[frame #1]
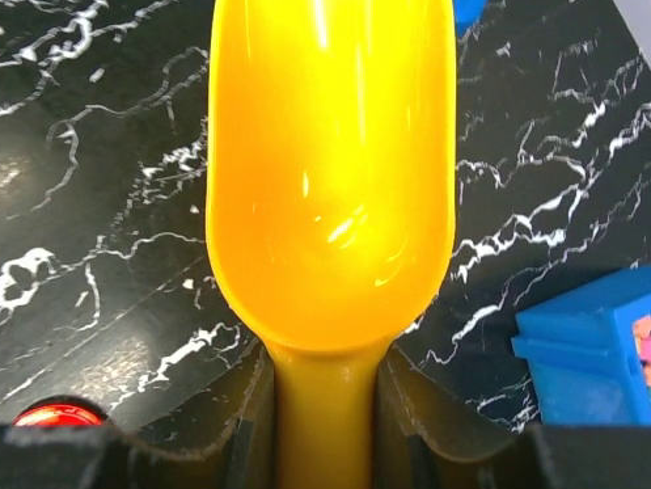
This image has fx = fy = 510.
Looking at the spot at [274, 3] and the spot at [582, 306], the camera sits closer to the spot at [274, 3].
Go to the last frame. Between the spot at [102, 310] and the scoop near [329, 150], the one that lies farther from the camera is the spot at [102, 310].
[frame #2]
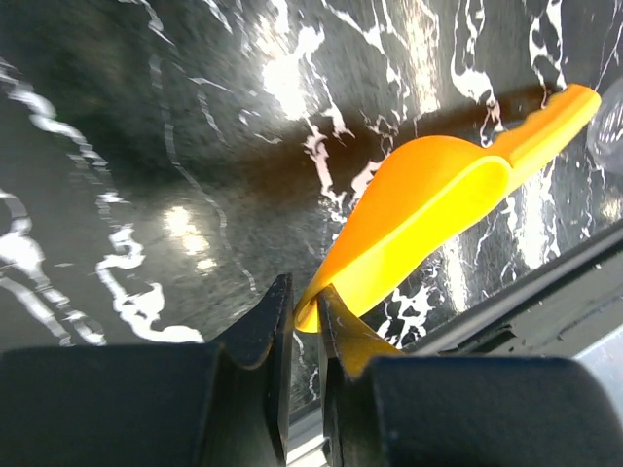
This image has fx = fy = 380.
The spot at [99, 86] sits 0.150 metres from the camera.
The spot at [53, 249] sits 0.170 metres from the camera.
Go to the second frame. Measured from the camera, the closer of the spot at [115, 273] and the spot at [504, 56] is the spot at [115, 273].
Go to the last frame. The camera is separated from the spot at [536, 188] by 0.275 metres.
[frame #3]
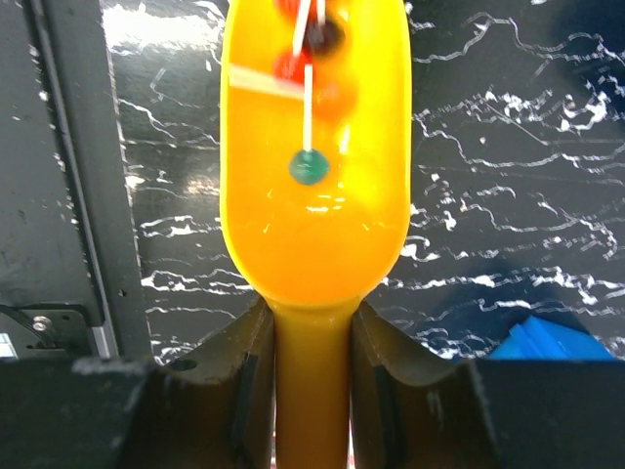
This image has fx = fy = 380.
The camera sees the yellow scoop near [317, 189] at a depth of 0.119 metres.
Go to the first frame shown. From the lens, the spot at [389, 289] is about 0.117 metres away.
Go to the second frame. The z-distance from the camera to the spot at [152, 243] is 0.186 metres.
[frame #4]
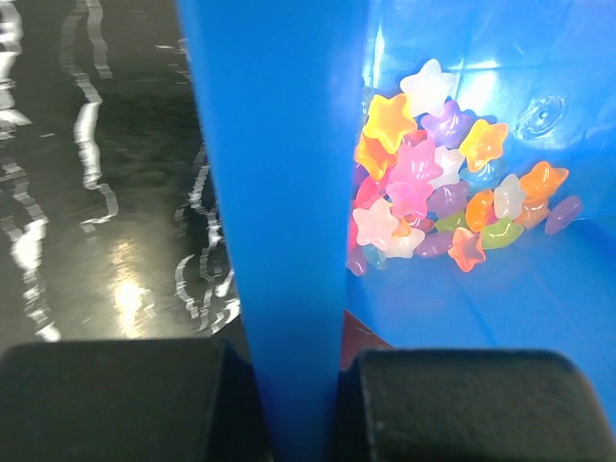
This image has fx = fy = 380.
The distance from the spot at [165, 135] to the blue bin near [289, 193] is 0.214 metres.
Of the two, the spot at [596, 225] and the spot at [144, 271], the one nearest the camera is the spot at [596, 225].
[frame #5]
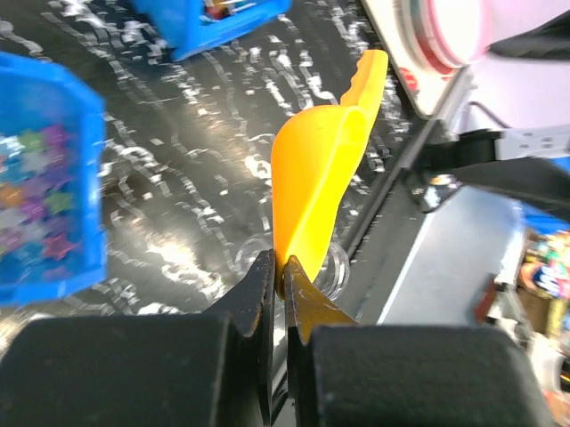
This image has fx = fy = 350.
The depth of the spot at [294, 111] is 0.492 metres.
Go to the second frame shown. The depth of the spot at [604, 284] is 0.372 metres.
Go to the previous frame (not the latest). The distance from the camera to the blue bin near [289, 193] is 0.038 metres.
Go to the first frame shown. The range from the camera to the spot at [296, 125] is 0.123 metres.
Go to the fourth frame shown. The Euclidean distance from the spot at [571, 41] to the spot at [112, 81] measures 0.229 metres.
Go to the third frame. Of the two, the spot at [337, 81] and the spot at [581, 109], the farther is the spot at [581, 109].
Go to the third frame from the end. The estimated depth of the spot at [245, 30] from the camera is 0.112 metres.
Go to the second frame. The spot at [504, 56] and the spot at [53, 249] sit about 0.256 metres from each other.
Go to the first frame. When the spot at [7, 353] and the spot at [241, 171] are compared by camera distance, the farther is the spot at [7, 353].
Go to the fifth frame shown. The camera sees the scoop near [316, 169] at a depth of 0.146 metres.
